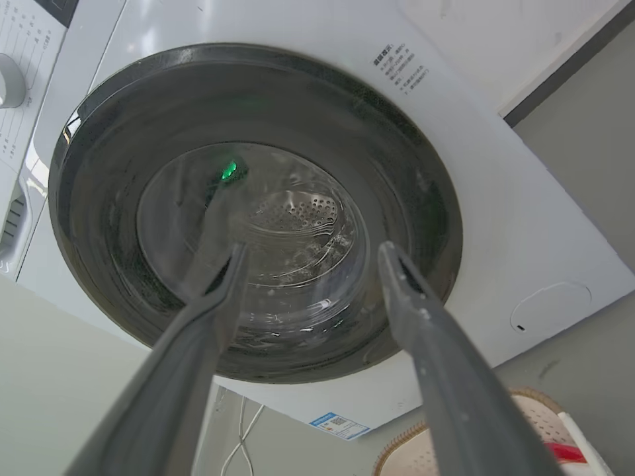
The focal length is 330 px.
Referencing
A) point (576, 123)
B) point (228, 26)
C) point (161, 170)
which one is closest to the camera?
point (228, 26)

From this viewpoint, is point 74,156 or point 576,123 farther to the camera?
point 576,123

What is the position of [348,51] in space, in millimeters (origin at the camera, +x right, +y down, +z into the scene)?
(29, -173, 300)

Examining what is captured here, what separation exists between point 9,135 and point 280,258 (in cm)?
37.9

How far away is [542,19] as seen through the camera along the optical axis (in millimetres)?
766

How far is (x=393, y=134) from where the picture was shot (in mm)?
307

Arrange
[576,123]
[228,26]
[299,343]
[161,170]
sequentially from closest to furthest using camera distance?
[228,26], [161,170], [299,343], [576,123]

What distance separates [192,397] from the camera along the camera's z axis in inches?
2.94

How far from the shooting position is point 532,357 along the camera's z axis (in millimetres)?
547

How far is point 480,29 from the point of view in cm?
78.3

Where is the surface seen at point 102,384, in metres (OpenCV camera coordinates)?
(-0.747, 0.509, 1.096)

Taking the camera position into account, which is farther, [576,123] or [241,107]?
[576,123]

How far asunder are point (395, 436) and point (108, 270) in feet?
2.068

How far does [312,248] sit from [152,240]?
22.6 cm

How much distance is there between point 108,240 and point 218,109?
0.242 meters

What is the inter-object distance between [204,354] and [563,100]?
3.417ft

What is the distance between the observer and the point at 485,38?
0.795 meters

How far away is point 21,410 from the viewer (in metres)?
1.039

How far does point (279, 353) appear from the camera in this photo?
52.4cm

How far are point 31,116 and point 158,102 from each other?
187mm

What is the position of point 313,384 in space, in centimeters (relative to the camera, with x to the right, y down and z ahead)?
(-0.7, 27.0, 60.1)

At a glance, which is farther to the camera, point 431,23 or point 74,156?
point 431,23

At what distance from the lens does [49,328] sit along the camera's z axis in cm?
103.3
